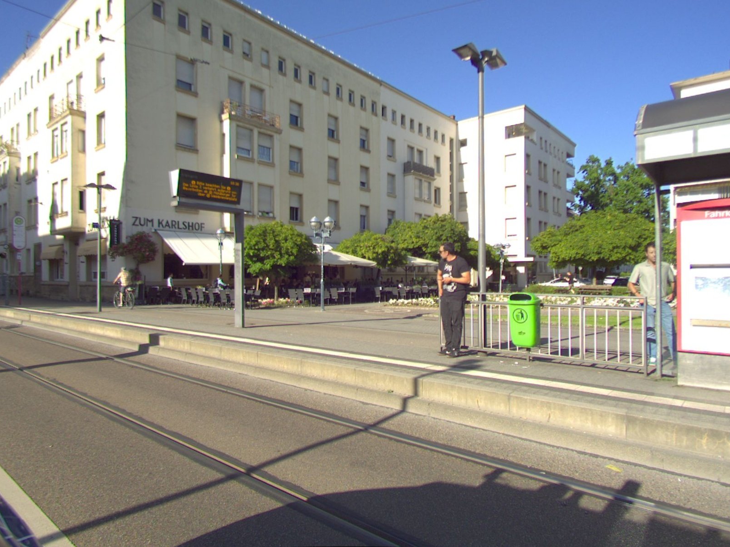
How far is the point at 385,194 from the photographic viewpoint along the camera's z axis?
41155mm

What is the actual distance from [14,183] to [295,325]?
1402 inches

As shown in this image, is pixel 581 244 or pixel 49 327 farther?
pixel 581 244

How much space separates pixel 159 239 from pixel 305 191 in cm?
1183

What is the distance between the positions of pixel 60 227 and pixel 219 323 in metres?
21.1

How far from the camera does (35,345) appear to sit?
403 inches

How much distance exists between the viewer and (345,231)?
36827mm

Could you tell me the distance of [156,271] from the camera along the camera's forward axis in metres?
24.6

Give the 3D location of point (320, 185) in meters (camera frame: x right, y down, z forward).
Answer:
(-3.45, -6.55, 34.59)

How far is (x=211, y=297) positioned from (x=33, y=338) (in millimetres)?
9242

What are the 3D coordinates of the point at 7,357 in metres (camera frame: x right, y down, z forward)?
(-6.91, 1.58, 8.58)

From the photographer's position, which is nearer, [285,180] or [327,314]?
[327,314]

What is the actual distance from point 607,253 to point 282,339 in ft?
90.9

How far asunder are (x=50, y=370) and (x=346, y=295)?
1782 cm

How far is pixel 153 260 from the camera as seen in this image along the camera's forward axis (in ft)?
78.8

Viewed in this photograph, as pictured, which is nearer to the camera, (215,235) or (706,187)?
(215,235)

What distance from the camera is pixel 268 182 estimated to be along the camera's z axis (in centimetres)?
2964

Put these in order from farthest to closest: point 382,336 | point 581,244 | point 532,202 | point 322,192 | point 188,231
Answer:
point 532,202
point 322,192
point 581,244
point 188,231
point 382,336

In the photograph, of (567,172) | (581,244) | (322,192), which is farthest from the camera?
(567,172)

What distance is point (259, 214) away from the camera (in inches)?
1144

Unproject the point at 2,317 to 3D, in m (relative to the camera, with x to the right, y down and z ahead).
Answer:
(-13.61, 1.61, 16.65)

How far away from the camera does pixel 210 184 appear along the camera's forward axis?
10.1 meters

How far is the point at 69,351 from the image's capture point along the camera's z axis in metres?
9.27
